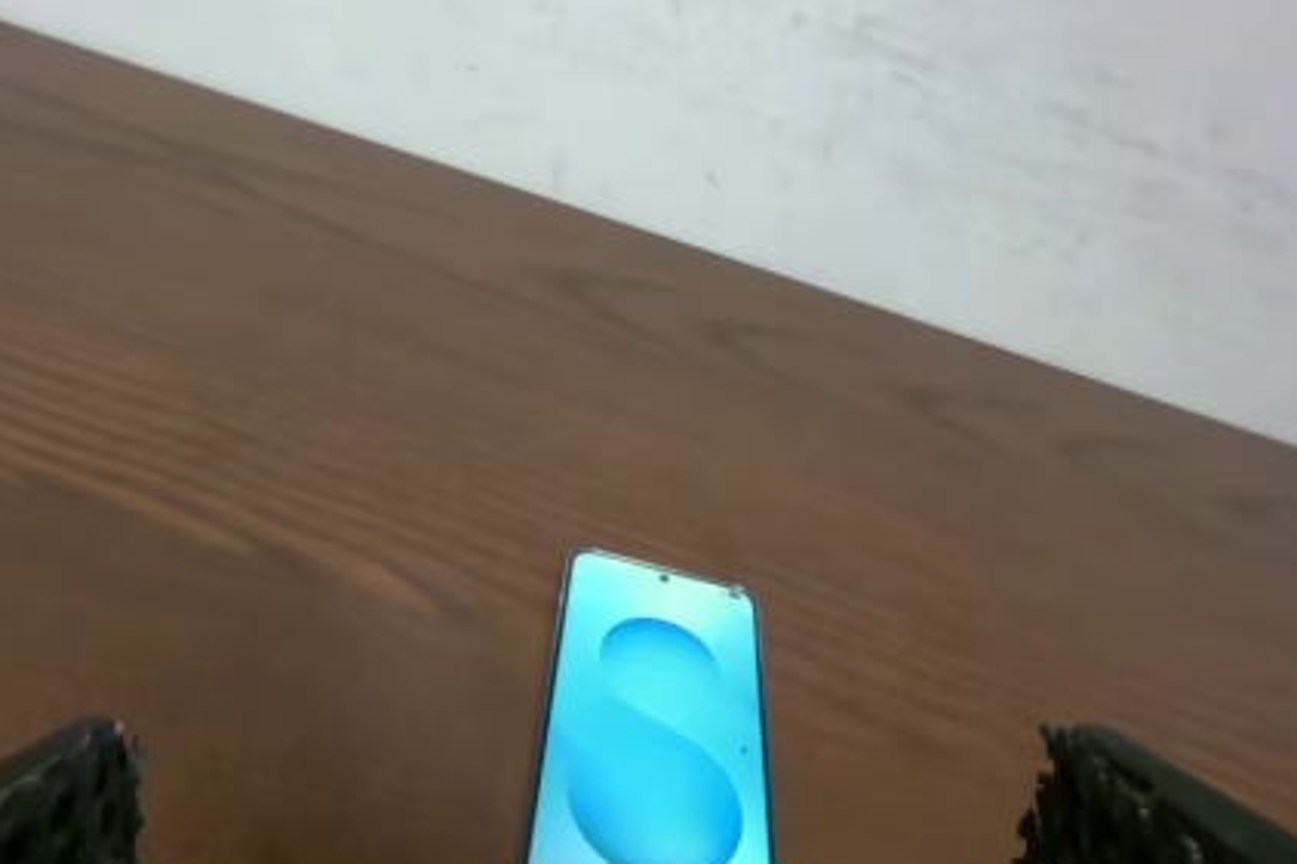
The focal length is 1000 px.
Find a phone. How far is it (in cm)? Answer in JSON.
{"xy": [650, 853], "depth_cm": 26.3}
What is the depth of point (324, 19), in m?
0.56
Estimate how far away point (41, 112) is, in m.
0.51
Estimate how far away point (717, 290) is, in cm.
56.9
